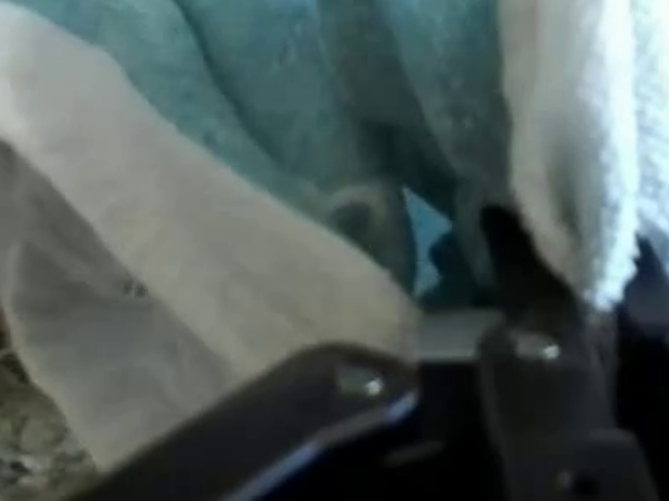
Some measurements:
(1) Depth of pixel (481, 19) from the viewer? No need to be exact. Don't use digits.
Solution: One hundred forty-six millimetres.
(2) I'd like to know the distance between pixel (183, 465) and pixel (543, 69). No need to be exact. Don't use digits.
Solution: Sixty-one millimetres.
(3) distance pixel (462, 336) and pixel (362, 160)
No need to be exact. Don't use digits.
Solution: Twenty-seven millimetres.
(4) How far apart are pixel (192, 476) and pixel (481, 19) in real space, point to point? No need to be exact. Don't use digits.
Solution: Sixty-seven millimetres.
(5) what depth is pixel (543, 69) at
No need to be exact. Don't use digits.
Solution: One hundred thirty-nine millimetres.
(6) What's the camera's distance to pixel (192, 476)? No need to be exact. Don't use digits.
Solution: One hundred seven millimetres.
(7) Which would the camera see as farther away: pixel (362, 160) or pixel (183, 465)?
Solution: Pixel (362, 160).
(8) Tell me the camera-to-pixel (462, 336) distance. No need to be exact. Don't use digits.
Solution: One hundred forty-six millimetres.
